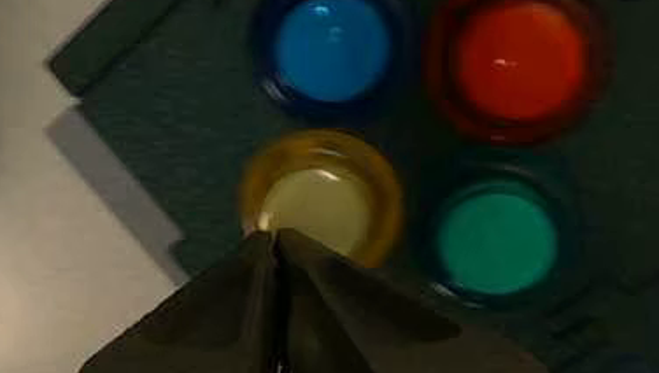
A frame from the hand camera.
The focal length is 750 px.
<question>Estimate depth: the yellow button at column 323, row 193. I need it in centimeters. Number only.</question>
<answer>14.6</answer>
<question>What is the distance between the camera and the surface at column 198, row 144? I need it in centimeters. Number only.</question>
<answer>15.3</answer>
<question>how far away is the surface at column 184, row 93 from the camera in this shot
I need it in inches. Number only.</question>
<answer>5.9</answer>
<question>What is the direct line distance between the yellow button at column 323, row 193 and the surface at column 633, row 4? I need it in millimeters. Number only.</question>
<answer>66</answer>
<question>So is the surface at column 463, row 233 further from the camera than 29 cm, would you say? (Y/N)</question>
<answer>N</answer>
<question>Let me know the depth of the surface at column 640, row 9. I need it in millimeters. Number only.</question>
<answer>139</answer>
